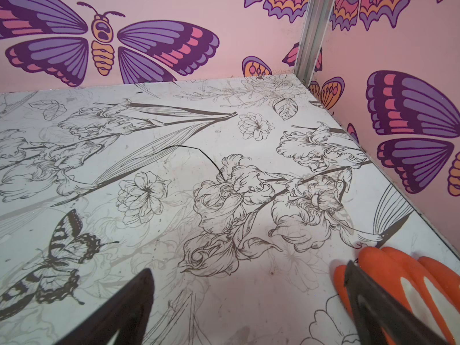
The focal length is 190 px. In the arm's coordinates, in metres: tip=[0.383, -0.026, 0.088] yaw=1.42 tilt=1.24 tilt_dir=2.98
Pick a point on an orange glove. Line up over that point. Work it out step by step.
Orange glove: at (426, 287)
Where the gripper would land: (241, 313)
Offset right in the picture ≈ 0.143 m
Offset up in the picture ≈ 0.013 m
Picture right, in the arm's axes = (cos(yaw), sin(yaw)) = (cos(1.42), sin(1.42)) = (0.150, 0.989)
Picture up, in the arm's axes = (-sin(yaw), cos(yaw)) = (-0.989, 0.150)
Move = offset right × picture right + offset up × picture up = 0.143 × (0.150, 0.989) + 0.013 × (-0.989, 0.150) = (0.009, 0.143) m
New position = tip + move = (0.383, -0.026) + (0.009, 0.143) = (0.392, 0.117) m
Distance to move = √(0.009² + 0.143²) = 0.143 m
Lined up before moving (within 0.02 m)? 0.143 ≥ 0.02, so no
